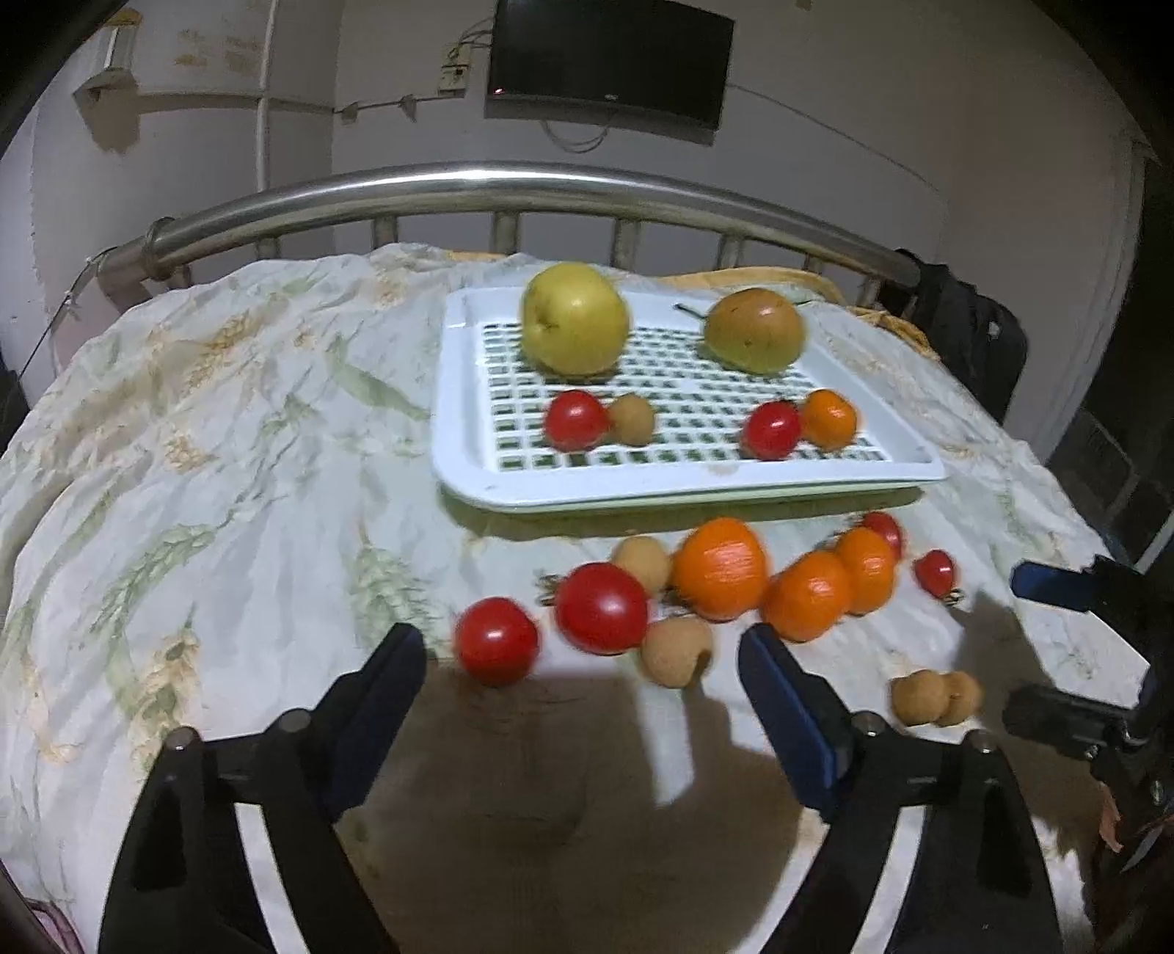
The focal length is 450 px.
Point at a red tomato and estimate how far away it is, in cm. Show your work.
Position in the image: (495, 641)
Edge pixels: (466, 609), (524, 674)
Size in the image = sqrt((524 - 466)^2 + (674 - 609)^2) = 87 px
Real size ≈ 2.8 cm
Depth = focal length * real size / size in the image = 450 * 2.8 / 87 = 14.5 cm
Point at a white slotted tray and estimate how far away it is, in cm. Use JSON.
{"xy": [690, 442], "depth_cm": 24.3}
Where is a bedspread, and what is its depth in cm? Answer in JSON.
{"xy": [221, 501], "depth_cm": 17.2}
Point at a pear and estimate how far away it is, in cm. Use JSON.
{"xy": [577, 323], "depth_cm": 23.5}
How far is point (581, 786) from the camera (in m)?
0.12
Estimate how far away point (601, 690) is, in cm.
14.2
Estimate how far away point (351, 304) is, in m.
0.34
